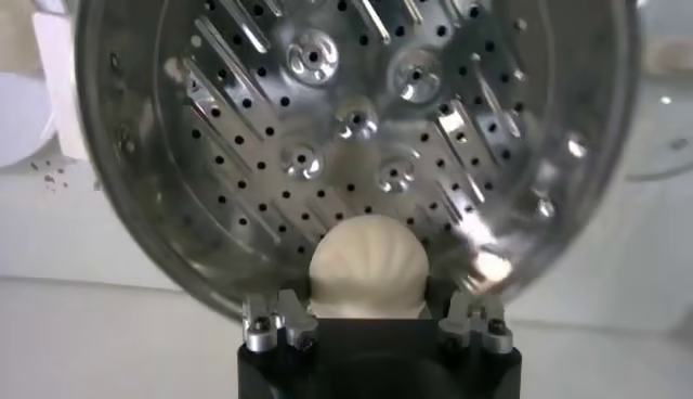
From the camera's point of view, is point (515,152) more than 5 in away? yes
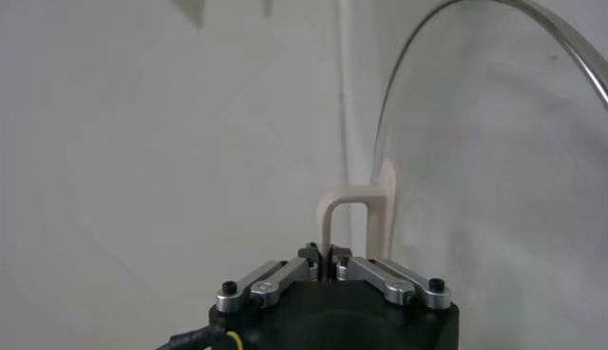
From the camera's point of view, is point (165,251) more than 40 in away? no
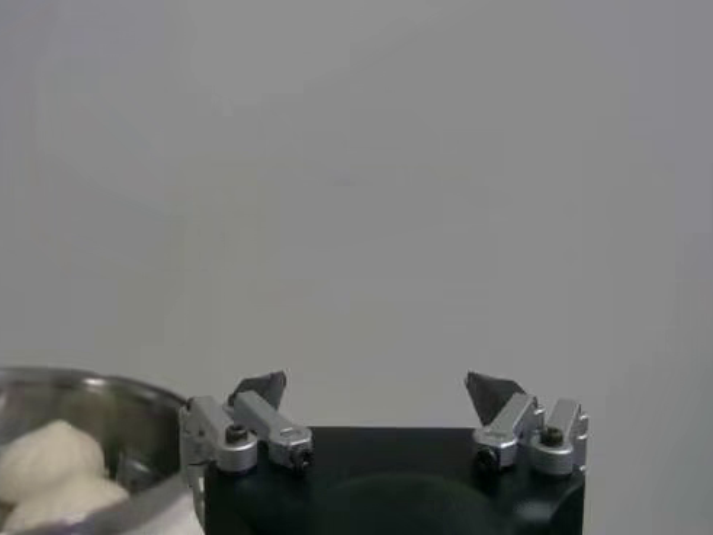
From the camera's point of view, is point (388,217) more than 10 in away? yes
